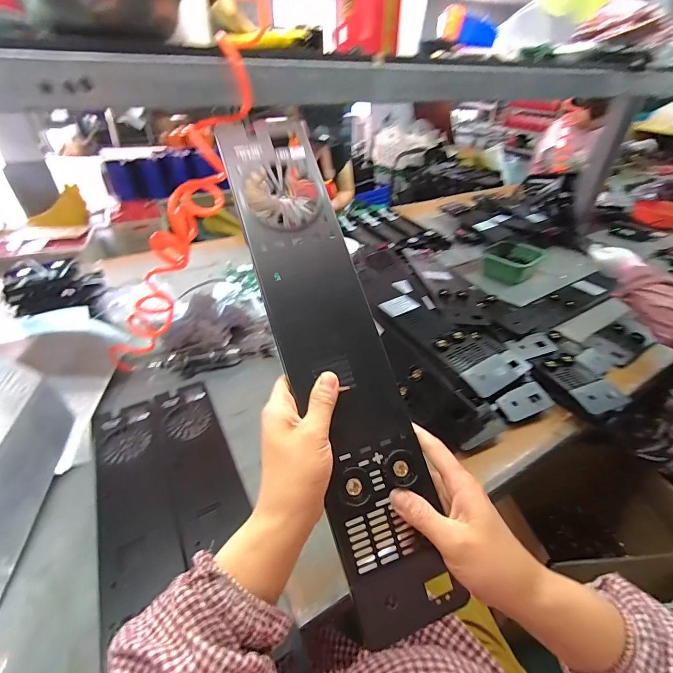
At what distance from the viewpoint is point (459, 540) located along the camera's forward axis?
0.268 metres

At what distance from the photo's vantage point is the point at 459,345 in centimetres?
65.4

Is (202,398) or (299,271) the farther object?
(202,398)

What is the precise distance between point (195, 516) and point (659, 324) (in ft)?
3.325

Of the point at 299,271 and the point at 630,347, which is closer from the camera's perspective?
the point at 299,271

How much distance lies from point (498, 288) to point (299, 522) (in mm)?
1079

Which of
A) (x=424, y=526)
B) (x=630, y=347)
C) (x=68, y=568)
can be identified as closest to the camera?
(x=424, y=526)

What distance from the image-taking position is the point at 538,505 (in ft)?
3.770

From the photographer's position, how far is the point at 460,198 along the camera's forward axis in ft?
5.428

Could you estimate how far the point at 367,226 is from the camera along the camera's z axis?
1.512 meters

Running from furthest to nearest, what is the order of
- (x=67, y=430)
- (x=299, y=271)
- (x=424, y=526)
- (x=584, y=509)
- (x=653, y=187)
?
(x=653, y=187)
(x=584, y=509)
(x=67, y=430)
(x=299, y=271)
(x=424, y=526)

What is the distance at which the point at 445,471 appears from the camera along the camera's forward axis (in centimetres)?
30.7

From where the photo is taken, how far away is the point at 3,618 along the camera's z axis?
1.380 ft

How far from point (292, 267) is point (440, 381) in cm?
37.9

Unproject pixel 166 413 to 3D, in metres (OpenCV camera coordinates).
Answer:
(-0.316, 0.142, 0.664)

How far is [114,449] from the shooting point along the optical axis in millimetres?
594

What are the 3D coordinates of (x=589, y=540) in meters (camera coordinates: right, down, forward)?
(0.744, 0.601, 1.050)

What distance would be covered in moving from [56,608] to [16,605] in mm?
43

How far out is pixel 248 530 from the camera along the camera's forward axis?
0.261 meters

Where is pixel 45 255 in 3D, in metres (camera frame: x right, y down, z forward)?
(-1.821, -0.503, 2.232)

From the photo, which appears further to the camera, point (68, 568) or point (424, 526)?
point (68, 568)

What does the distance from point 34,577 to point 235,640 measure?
0.409 m
